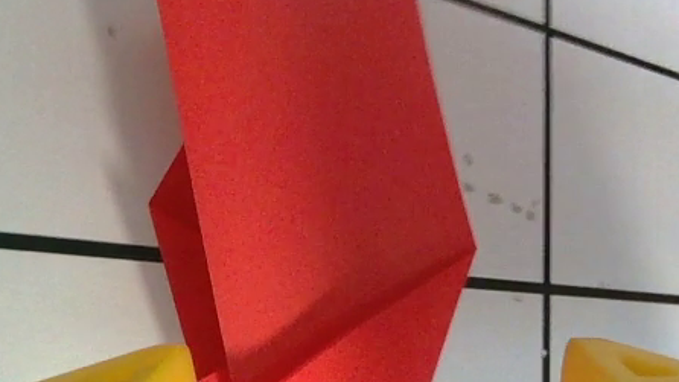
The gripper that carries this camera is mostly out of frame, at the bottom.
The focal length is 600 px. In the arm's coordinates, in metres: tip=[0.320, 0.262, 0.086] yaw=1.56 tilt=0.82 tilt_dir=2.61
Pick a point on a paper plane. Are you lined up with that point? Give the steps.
Paper plane: at (318, 194)
Spot straight below the gripper: (256, 346)
Offset right in the image: about 0.018 m
Offset up in the image: about 0.039 m
Image right, in the arm's axes = (cos(yaw), sin(yaw)) = (cos(1.56), sin(1.56)) = (0.011, 1.000)
Image up, in the arm's axes = (-sin(yaw), cos(yaw)) = (-1.000, 0.011)
Move = offset right * image right + offset up * image up = 0.018 * (0.011, 1.000) + 0.039 * (-1.000, 0.011) = (-0.039, 0.018) m
Goal = tip + move = (0.320, 0.262) + (-0.039, 0.018) = (0.281, 0.280) m
Length of the move = sqrt((-0.039)^2 + 0.018^2) = 0.043 m
Lined up (within 0.02 m)? 0.043 >= 0.02, so no
